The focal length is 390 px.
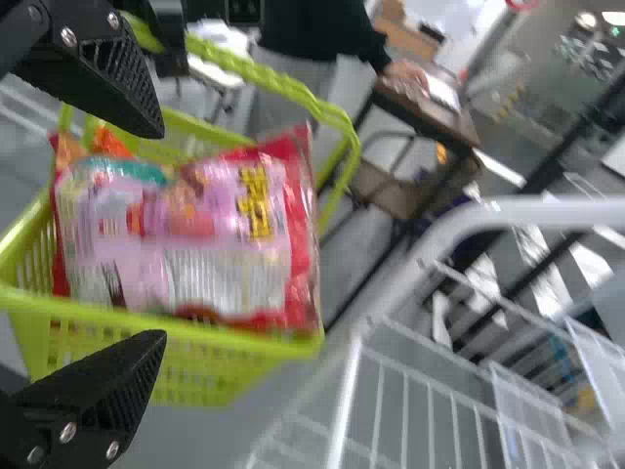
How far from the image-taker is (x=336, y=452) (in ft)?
0.812

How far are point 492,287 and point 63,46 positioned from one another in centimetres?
274.9

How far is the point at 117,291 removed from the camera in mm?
296

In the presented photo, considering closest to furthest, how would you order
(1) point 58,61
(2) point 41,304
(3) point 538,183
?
(1) point 58,61
(2) point 41,304
(3) point 538,183

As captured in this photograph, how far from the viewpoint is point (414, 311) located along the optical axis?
6.606ft

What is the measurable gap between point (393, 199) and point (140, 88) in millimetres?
1700

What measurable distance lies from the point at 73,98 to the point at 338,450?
9.59 inches

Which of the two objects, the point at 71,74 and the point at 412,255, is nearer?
the point at 71,74

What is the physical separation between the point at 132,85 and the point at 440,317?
2.105 m

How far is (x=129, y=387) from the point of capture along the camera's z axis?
13.3 centimetres

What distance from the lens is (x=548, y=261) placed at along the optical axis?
5.539ft

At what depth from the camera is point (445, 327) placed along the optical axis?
78.53 inches

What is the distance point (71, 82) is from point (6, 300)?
195 mm

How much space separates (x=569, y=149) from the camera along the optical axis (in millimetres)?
1515

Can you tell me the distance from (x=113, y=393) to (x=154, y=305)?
187 mm

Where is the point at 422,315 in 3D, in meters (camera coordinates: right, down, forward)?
(0.554, 0.436, 2.019)

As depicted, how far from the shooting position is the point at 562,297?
114.51 inches

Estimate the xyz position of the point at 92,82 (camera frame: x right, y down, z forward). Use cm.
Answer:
(-7.0, -4.7, 11.9)

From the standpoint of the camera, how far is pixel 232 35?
143.7cm

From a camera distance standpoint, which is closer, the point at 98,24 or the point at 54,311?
the point at 98,24

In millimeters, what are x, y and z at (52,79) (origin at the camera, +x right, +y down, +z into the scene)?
(-82, -47, 118)

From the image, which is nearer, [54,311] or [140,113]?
[140,113]

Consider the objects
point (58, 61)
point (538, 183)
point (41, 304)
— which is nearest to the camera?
point (58, 61)
